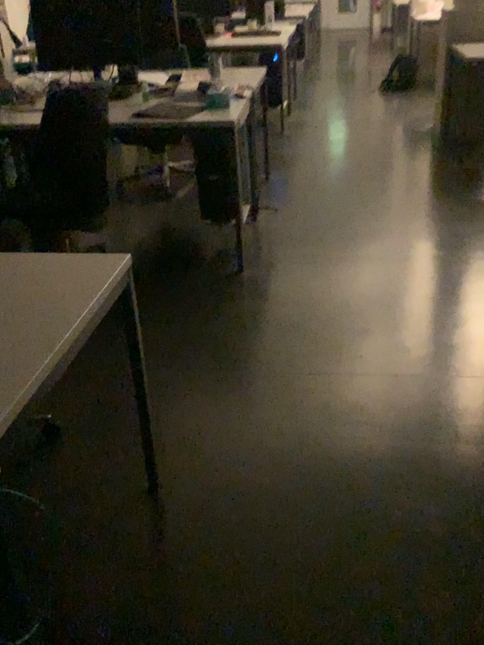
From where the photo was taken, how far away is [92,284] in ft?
5.34

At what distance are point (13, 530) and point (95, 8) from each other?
3.23 metres

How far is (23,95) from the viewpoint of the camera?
383cm

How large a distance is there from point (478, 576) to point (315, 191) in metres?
3.17

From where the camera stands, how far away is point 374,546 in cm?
184

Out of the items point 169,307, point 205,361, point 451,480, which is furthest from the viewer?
point 169,307

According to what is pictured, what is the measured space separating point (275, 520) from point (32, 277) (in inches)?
35.8

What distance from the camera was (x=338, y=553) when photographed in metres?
1.83

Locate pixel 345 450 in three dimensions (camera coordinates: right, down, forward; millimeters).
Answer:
(322, 399, 2198)

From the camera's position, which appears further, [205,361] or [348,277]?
[348,277]

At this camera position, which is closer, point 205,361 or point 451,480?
point 451,480

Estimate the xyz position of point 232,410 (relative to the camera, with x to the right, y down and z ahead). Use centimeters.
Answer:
(-3, 30, 244)

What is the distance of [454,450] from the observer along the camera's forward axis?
217cm

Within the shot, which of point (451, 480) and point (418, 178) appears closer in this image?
point (451, 480)

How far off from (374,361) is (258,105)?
1.88 meters

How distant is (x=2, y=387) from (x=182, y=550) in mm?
833

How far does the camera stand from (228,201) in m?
3.58

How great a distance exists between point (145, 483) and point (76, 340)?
33.2 inches

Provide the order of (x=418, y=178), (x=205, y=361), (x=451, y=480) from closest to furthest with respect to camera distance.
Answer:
1. (x=451, y=480)
2. (x=205, y=361)
3. (x=418, y=178)

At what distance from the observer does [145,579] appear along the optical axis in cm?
179

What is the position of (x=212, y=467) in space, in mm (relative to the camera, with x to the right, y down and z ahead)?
(-90, 442, 2172)

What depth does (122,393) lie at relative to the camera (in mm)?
2577

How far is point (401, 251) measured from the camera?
3.61m
